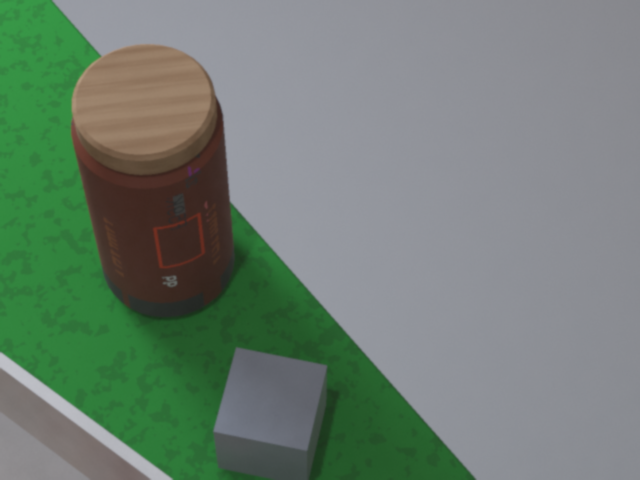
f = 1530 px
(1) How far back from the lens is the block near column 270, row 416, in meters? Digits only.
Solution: 0.714
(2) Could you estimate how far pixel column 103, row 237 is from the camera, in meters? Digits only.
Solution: 0.736
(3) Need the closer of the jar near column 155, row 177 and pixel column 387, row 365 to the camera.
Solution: jar near column 155, row 177
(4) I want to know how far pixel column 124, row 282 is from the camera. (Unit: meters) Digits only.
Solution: 0.762
